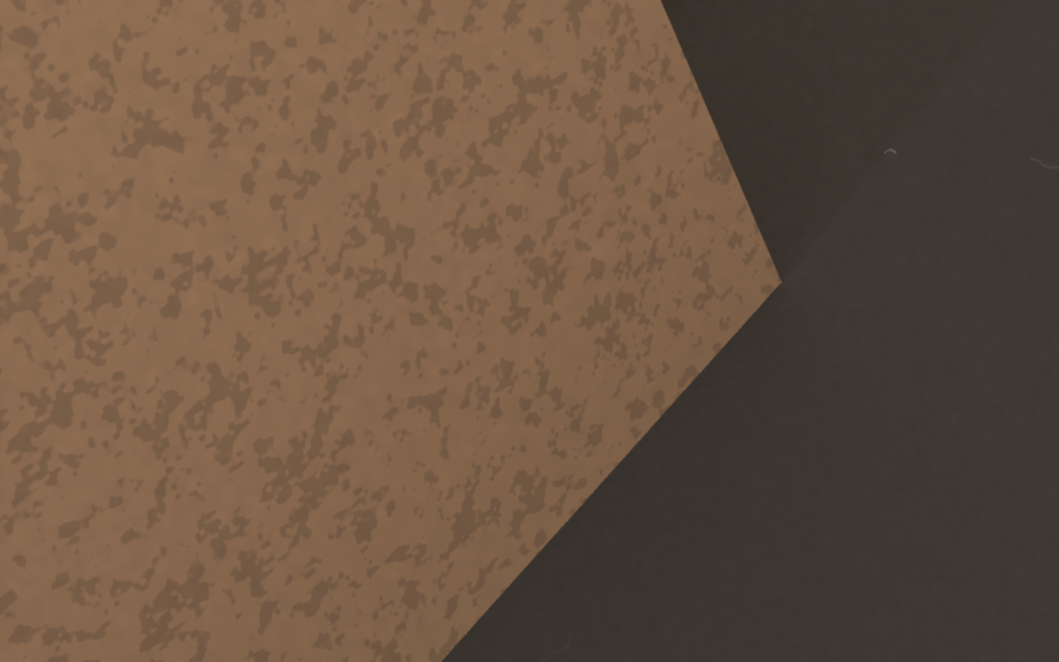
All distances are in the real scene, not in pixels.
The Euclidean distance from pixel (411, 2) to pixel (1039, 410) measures 11.1 cm.
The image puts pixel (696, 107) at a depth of 30.2 cm.
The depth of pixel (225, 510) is 26.2 cm.
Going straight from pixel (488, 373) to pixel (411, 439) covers 1.6 cm.
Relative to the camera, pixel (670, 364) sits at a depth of 31.5 cm.
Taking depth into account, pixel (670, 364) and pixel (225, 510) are 8.6 cm apart.
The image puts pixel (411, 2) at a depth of 25.9 cm.
